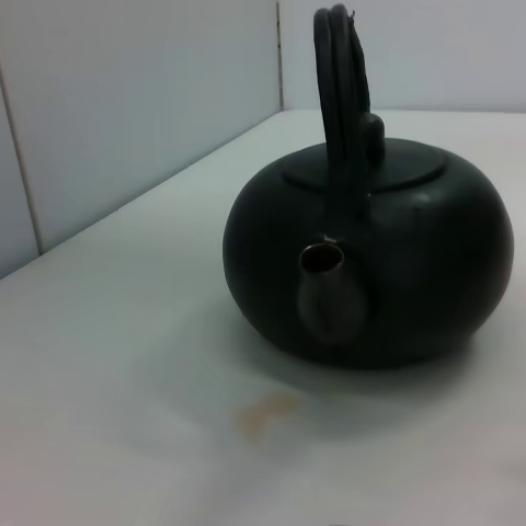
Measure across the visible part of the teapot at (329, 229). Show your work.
Actual size ≈ 11.5 cm
Edge pixels: (237, 306), (429, 146)
Apparent size = √((429 - 237)² + (306 - 146)²) = 250 px
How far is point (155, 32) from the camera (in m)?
0.542
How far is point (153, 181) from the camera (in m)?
0.580
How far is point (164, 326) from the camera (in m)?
0.369
